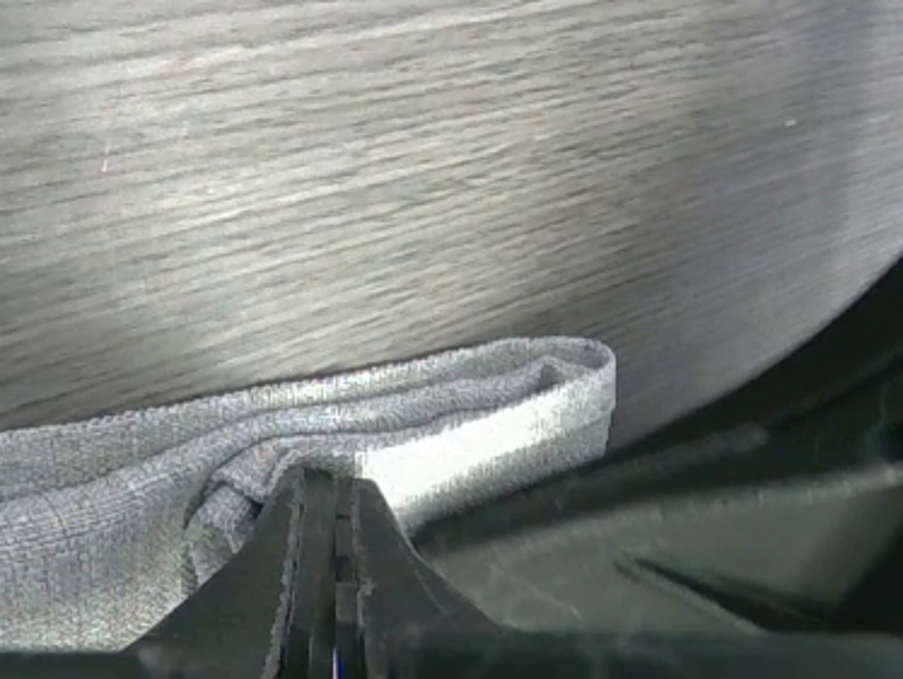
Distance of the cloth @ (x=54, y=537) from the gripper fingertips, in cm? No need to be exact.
The separation between the fingertips and the cloth @ (x=54, y=537) measures 4cm.

